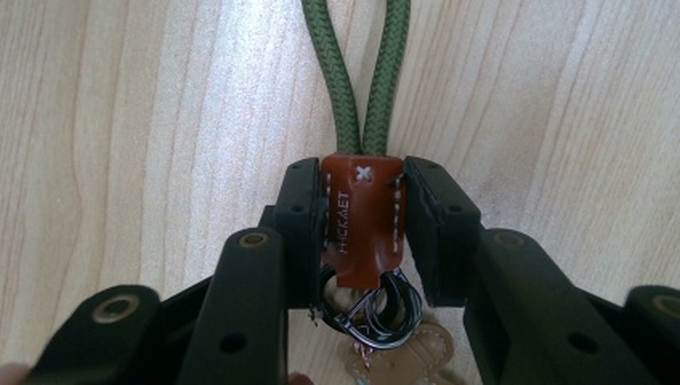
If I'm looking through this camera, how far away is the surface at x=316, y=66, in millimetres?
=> 104 millimetres.
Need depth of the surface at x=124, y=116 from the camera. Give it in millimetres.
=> 105 millimetres.
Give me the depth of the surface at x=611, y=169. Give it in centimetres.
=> 11.1 centimetres.
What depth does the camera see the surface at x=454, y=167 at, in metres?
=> 0.110 metres.
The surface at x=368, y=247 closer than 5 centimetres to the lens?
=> Nope.
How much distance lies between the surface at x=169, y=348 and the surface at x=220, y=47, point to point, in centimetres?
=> 8.2 centimetres.
